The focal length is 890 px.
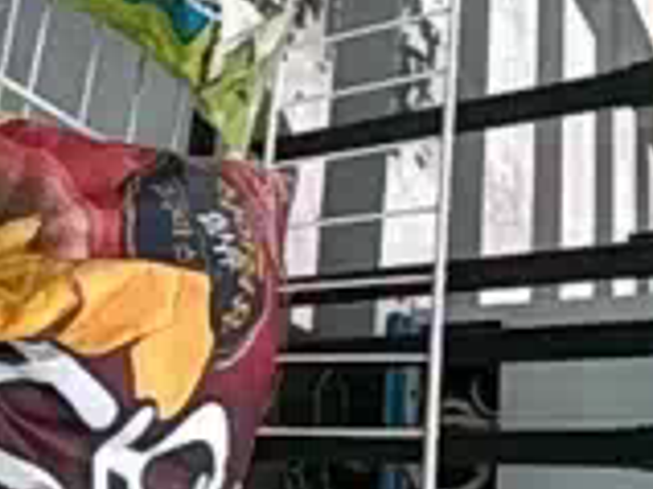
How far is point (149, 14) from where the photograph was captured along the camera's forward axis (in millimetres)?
290

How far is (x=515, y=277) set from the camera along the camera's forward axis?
1550mm

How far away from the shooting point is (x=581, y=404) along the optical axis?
77.36 inches

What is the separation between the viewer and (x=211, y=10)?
11.69 inches

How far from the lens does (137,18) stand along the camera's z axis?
0.29 metres

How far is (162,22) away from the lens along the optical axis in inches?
11.53

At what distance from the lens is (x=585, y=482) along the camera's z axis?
192.3cm
